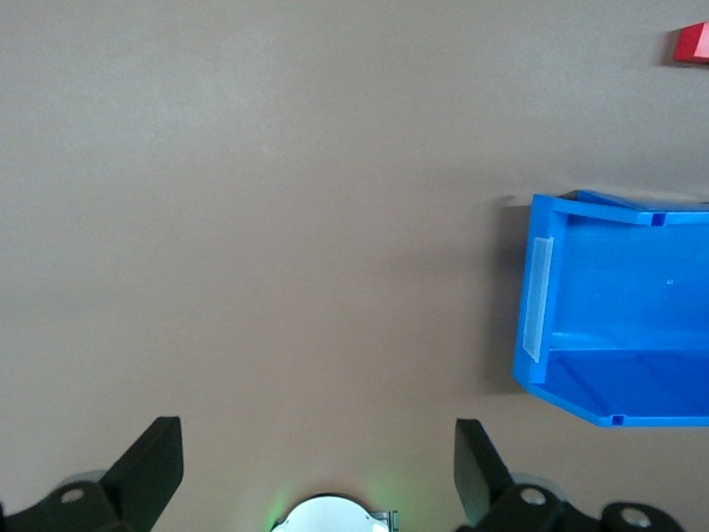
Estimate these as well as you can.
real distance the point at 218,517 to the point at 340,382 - 309 millimetres
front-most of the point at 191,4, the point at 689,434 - The point at 191,4
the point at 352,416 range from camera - 666 millimetres
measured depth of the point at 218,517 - 716 millimetres
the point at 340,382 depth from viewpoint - 650 millimetres
